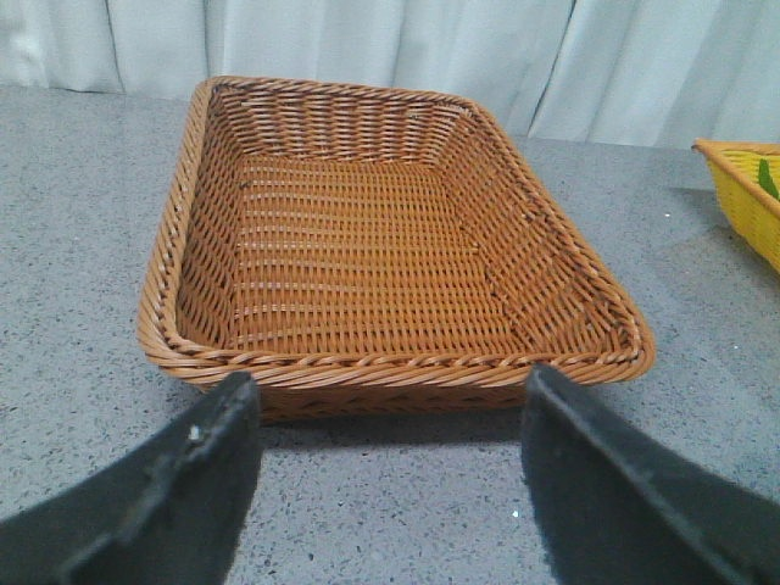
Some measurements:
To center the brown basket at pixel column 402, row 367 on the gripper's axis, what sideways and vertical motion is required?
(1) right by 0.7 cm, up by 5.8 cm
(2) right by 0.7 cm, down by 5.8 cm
(2)
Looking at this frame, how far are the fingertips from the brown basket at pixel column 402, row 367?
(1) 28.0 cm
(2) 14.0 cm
(2)
